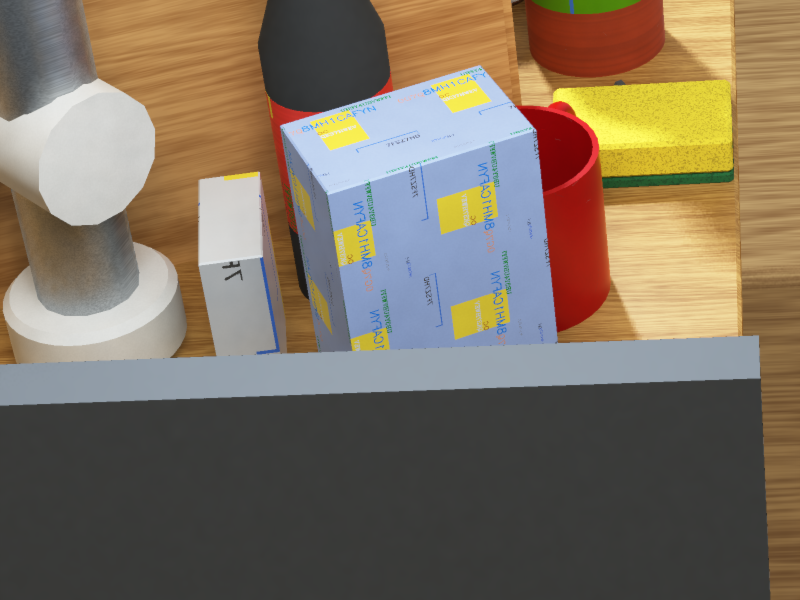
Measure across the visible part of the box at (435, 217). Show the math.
Actual size ≈ 10.9 cm
Opposite edges: (299, 241), (542, 199)
Apparent size = √((542 − 299)² + (241 − 199)²) = 247 px
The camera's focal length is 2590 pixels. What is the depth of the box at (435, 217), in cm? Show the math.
Distance = focal length × actual size ÷ apparent size = 2590 × 10.9 ÷ 247 = 114.3 cm
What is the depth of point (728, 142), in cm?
130.6
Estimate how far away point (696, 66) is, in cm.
141.5
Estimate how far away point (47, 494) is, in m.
0.782
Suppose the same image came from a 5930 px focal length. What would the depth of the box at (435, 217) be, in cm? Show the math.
Distance = focal length × actual size ÷ apparent size = 5930 × 10.9 ÷ 247 = 261.7 cm
